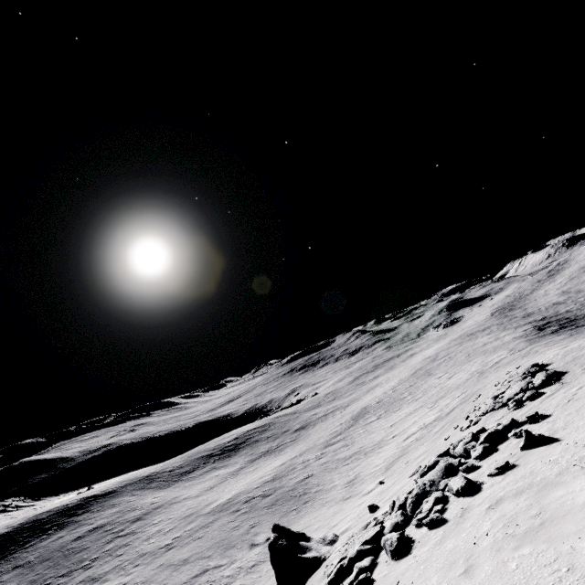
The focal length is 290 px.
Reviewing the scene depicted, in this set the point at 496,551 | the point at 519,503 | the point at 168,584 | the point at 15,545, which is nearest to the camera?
the point at 496,551

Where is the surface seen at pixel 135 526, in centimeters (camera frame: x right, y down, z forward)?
(-1852, 2770, 3456)

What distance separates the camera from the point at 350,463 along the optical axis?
2703cm

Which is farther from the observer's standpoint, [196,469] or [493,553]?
[196,469]

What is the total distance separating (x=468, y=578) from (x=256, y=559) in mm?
18088

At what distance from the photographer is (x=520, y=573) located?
4.84m

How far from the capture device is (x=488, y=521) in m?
6.92

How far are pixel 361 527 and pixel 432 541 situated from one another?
21.9ft

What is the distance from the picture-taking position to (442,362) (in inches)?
1890

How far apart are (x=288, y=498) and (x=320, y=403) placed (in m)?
55.7

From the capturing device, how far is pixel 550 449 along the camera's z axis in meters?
8.55

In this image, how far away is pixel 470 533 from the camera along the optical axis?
6.99 meters

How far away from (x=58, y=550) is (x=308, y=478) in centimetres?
3368

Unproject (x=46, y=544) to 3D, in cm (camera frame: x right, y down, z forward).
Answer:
(-3229, 3301, 3834)

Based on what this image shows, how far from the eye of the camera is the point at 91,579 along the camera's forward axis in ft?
85.2

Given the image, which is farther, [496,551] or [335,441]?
[335,441]

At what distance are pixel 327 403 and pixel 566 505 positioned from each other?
7317 centimetres

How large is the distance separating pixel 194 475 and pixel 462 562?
5620 cm

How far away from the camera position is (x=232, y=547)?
2125 cm

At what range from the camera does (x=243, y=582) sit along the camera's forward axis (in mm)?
16641

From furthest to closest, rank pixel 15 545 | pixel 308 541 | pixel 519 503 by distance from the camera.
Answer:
1. pixel 15 545
2. pixel 308 541
3. pixel 519 503

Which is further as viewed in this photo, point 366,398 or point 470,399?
point 366,398

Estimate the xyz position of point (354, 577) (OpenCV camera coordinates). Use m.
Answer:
(1.84, 8.49, 8.73)
